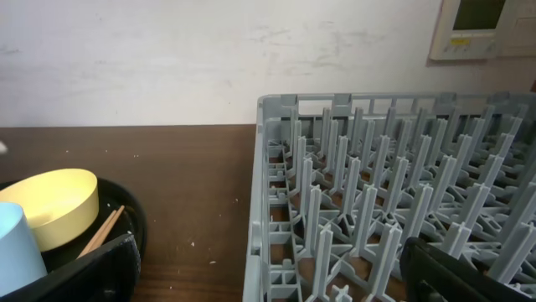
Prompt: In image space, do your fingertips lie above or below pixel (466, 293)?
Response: Above.

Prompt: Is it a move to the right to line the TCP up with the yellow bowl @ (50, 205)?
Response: No.

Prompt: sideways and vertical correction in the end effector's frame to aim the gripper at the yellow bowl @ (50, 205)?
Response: 0.293 m left, then 0.149 m down.

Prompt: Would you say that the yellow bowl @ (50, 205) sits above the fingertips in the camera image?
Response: Yes.

